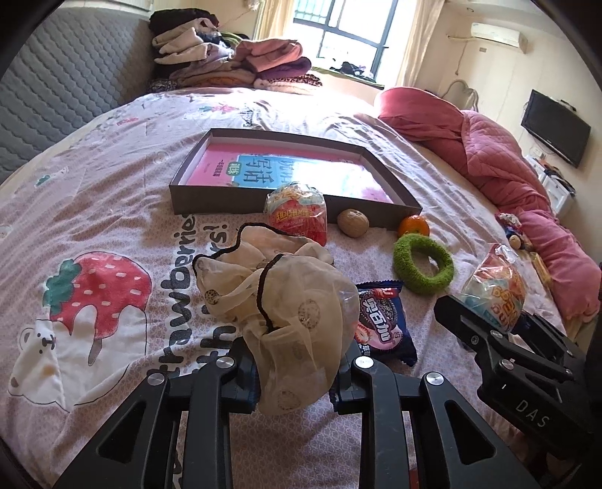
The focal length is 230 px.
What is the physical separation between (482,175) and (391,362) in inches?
30.14

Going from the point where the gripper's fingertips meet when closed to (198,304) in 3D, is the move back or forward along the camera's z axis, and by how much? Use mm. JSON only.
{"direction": "forward", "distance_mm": 22}

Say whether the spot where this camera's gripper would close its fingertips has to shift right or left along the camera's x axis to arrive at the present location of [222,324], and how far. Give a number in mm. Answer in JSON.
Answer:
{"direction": "left", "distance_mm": 51}

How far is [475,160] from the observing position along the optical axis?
0.530m

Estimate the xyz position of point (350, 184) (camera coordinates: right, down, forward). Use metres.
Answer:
(0.081, -0.112, 0.335)

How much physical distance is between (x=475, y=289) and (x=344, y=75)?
3101mm

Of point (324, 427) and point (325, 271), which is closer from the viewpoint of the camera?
point (325, 271)

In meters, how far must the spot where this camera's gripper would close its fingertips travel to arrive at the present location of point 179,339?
0.080

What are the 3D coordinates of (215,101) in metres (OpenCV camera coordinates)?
(-0.262, -0.502, 0.589)

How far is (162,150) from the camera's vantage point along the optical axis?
1.011 ft

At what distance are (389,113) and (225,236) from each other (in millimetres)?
924

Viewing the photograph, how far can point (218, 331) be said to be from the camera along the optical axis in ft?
0.473

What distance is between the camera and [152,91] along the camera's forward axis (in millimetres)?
817

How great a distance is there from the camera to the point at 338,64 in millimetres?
2213

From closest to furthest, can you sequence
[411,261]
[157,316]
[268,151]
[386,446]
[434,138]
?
[386,446]
[157,316]
[411,261]
[268,151]
[434,138]

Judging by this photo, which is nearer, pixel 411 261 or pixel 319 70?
pixel 411 261

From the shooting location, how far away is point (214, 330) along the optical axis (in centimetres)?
14.4

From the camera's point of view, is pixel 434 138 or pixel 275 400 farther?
pixel 434 138

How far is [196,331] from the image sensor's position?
140mm

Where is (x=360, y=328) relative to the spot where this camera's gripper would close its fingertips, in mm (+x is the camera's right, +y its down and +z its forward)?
(41, 11, 12)

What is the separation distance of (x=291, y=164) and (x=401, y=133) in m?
0.698

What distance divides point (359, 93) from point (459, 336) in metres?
3.151

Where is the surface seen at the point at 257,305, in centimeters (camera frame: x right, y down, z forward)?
(-1.5, 1.8, 8.4)

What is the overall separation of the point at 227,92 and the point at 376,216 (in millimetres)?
834

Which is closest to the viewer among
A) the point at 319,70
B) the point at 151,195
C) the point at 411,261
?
the point at 411,261

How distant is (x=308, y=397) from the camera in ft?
0.245

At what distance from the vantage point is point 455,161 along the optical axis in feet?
2.177
